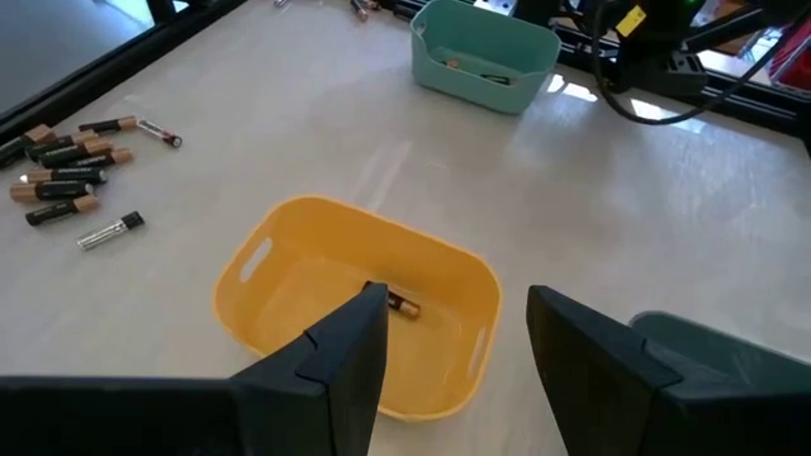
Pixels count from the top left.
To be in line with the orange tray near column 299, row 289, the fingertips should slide 9 cm to the left.
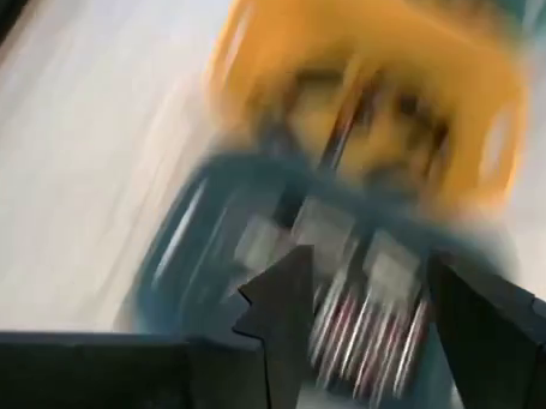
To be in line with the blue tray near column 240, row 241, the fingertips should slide 6 cm to the left.
